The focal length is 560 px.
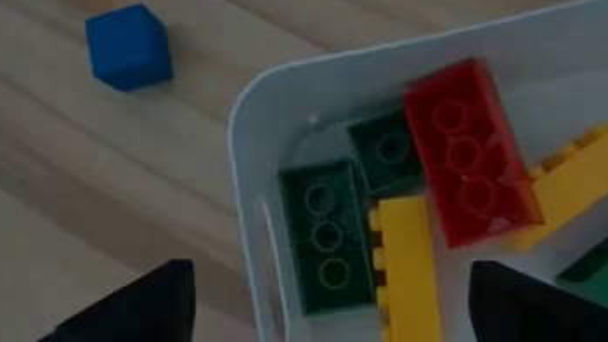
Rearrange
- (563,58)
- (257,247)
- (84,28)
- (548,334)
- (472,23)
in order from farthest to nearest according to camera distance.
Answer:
(84,28), (472,23), (563,58), (257,247), (548,334)

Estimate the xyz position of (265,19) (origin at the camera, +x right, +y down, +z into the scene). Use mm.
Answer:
(-20, -76, 285)

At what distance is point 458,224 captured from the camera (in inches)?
8.34

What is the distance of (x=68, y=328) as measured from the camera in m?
0.074

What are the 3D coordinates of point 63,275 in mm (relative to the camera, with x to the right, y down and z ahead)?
(-124, 54, 282)

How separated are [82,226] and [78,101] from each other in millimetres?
66

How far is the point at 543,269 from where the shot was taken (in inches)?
9.80

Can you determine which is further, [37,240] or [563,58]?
[37,240]

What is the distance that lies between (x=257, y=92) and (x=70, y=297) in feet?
0.526

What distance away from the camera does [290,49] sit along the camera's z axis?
0.281 metres

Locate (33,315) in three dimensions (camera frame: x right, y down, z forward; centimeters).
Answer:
(-14.0, 7.4, 28.2)

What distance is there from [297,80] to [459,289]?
121 millimetres

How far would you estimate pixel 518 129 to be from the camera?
25.9 centimetres

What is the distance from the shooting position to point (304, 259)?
24.4cm

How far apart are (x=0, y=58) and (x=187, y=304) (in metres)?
0.264

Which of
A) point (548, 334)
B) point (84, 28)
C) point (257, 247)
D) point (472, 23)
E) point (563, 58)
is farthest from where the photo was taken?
point (84, 28)

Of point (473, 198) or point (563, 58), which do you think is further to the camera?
point (563, 58)

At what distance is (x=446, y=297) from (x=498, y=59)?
10.5 cm

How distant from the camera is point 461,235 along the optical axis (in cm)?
21.0

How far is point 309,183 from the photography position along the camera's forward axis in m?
0.249

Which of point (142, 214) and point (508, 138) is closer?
point (508, 138)

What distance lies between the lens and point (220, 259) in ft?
0.894

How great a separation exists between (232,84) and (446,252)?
0.131m
